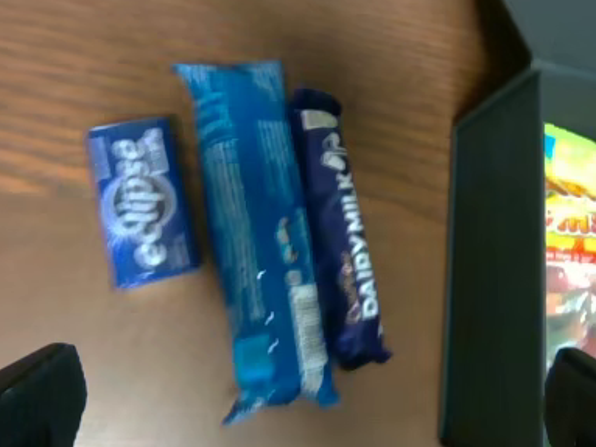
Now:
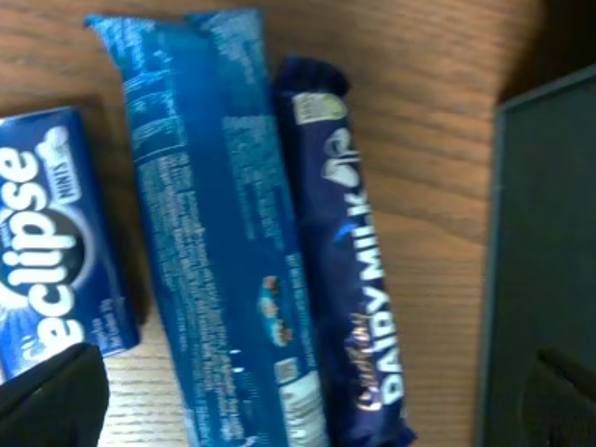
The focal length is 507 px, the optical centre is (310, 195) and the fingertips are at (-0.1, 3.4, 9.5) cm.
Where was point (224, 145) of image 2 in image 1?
[256, 137]
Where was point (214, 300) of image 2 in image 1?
[248, 231]
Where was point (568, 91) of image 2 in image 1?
[490, 109]
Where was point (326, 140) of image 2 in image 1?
[323, 140]
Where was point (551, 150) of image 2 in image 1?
[483, 150]
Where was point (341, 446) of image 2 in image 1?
[335, 346]
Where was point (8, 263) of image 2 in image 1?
[121, 209]
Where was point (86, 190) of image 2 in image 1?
[171, 166]
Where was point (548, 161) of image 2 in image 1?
[481, 158]
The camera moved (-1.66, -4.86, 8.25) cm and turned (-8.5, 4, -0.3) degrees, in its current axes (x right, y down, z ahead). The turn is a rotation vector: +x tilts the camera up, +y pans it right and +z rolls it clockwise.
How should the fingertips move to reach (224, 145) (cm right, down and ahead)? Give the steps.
Match in image 1: (256, 137)
Lens distortion: small
Corrected for the turn = (256, 137) rotated by (8.5, -4, 0.3) degrees = (218, 57)
Parallax in y = 57 − 145 = -88 px
Pixels from centre = 57 − 195 = -138 px
Depth = (focal length × move down − pixels from centre × move ahead) / parallax = (507 × (-4.86) − (-138) × 8.25) / (-88) = (-2464.02 − (-1138.5)) / (-88) = -1325.52 / (-88) = 15.1 cm
Right of the camera = (x − centre x) × depth / focal length = (224 − 310) × 15.1 / 507 = -2.6 cm
Down from the camera = (y − centre y) × depth / focal length = (145 − 195) × 15.1 / 507 = -1.5 cm
Offset = (right, down, depth) − fingertips = (-2.6, -1.5, 15.1) − (-0.1, 3.4, 9.5) = (-2.5, -4.9, 5.6) cm
Is that point where the fingertips would close? no
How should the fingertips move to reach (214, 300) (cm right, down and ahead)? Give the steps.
Match in image 1: (248, 231)
Lens distortion: small
Corrected for the turn = (248, 231) rotated by (8.5, -4, 0.3) degrees = (212, 155)
Parallax in y = 155 − 300 = -145 px
Pixels from centre = 155 − 195 = -40 px
Depth = (focal length × move down − pixels from centre × move ahead) / parallax = (507 × (-4.86) − (-40) × 8.25) / (-145) = (-2464.02 − (-330)) / (-145) = -2134.02 / (-145) = 14.7 cm
Right of the camera = (x − centre x) × depth / focal length = (214 − 310) × 14.7 / 507 = -2.8 cm
Down from the camera = (y − centre y) × depth / focal length = (300 − 195) × 14.7 / 507 = 3.0 cm
Offset = (right, down, depth) − fingertips = (-2.8, 3.0, 14.7) − (-0.1, 3.4, 9.5) = (-2.7, -0.4, 5.2) cm
Is that point where the fingertips would close? no
